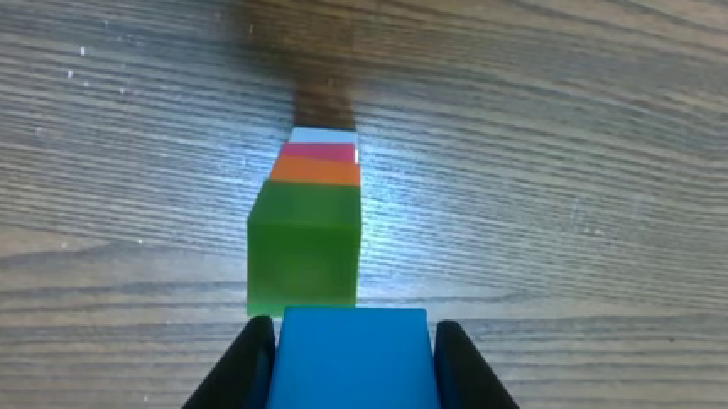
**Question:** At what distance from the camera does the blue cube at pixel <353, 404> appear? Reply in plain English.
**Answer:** Estimated at 7.5 centimeters.

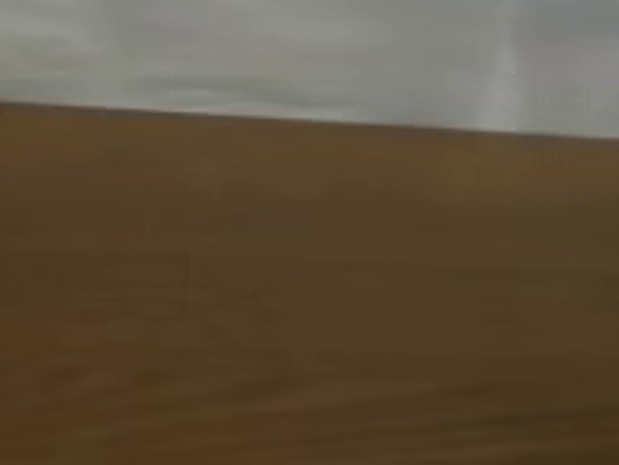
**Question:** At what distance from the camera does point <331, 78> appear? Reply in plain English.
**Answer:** Estimated at 66.0 centimeters.

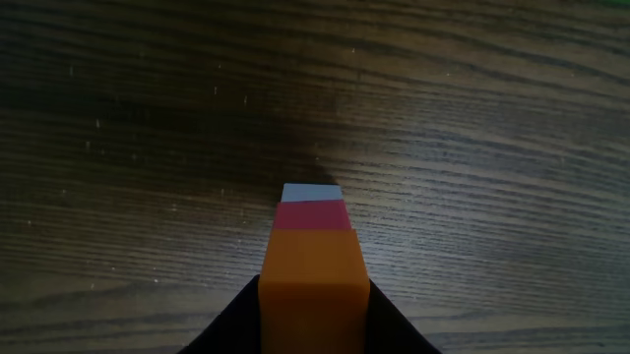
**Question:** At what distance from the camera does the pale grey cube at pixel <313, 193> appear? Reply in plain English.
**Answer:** Estimated at 13.6 centimeters.

